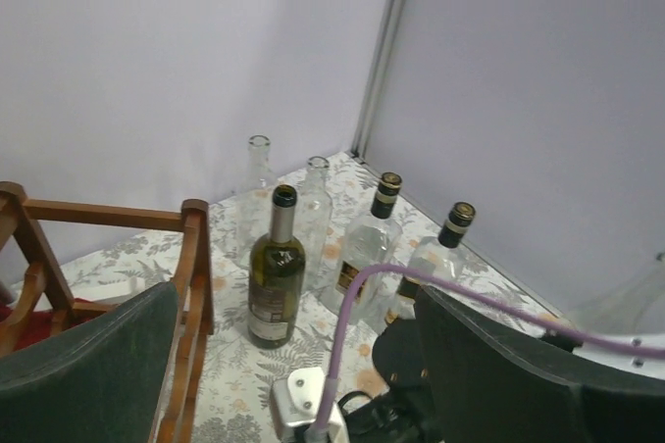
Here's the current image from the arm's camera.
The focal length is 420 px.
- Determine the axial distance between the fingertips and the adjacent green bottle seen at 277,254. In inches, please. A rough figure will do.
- 9 in.
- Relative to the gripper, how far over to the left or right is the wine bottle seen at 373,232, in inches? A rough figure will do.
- Right by 4 in.
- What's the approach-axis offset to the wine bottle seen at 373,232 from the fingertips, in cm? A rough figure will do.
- 29 cm.
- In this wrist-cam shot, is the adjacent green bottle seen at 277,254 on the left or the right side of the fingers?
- Left.
